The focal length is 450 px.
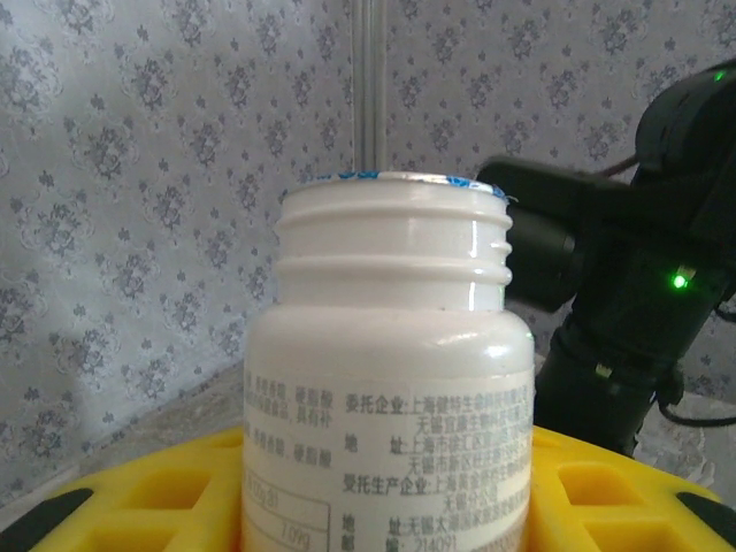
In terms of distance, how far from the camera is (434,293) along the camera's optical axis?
0.178 ft

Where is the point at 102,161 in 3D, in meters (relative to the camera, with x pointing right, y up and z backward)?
(-0.268, 0.114, -0.443)

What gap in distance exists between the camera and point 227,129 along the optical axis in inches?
21.86

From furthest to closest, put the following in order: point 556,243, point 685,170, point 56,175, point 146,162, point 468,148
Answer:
point 468,148 → point 146,162 → point 56,175 → point 556,243 → point 685,170

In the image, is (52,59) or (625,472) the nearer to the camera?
(625,472)

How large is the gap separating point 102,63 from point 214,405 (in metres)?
0.381

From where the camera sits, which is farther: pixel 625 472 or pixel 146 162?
pixel 146 162

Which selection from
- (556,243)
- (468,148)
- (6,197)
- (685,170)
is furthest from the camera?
(468,148)

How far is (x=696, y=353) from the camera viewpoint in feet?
1.987

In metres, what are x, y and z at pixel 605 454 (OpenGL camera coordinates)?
(0.037, -0.028, -0.070)

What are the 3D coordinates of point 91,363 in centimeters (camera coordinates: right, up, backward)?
(-29.4, -9.1, -46.6)

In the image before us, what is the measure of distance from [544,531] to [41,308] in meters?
0.494

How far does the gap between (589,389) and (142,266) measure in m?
0.458

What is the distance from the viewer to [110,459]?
45.3 cm

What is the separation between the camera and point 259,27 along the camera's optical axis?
566mm

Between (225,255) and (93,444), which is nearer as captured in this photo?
(93,444)

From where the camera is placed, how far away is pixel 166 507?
67 millimetres

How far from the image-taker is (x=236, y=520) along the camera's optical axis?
0.061m

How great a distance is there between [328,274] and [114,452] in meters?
0.517

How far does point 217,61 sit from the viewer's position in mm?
527

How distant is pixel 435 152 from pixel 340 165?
0.515 feet

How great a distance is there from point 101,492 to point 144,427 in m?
0.509

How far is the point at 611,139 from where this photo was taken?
1.935ft
